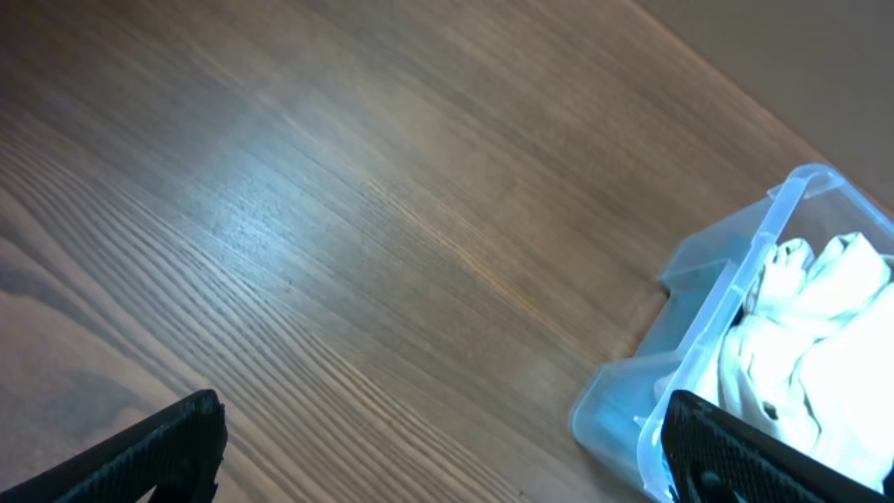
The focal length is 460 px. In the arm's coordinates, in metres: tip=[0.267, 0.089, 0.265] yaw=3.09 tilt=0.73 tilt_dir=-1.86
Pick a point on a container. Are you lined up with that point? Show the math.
Container: pixel (815, 208)
Going straight down, the gripper lands at: (371, 380)
Offset right in the image ~ 0.330 m
Offset up in the image ~ 0.131 m
Image right, in the arm's axes = (cos(yaw), sin(yaw)) = (cos(3.09), sin(3.09)) = (-0.999, 0.052)
Image up, in the arm's axes = (-sin(yaw), cos(yaw)) = (-0.052, -0.999)
Move = offset right * image right + offset up * image up = 0.330 * (-0.999, 0.052) + 0.131 * (-0.052, -0.999) = (-0.336, -0.114) m
Goal = tip + move = (0.267, 0.089) + (-0.336, -0.114) = (-0.069, -0.025) m
Distance to move = sqrt((-0.336)**2 + (-0.114)**2) = 0.355 m
Lined up (within 0.02 m)? 0.355 >= 0.02, so no
